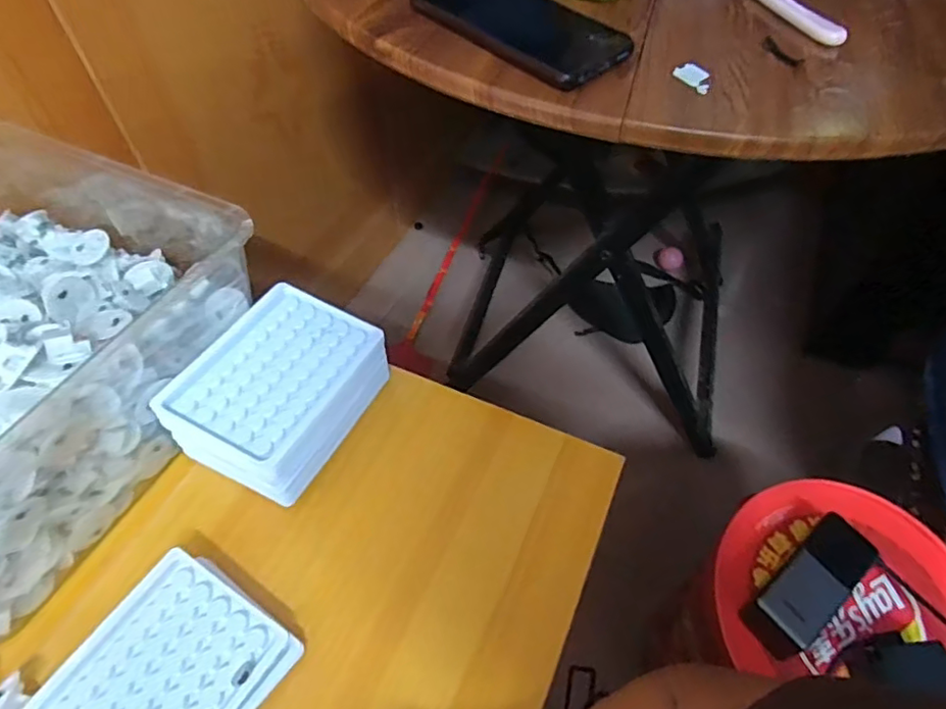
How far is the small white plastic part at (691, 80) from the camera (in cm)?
40.0
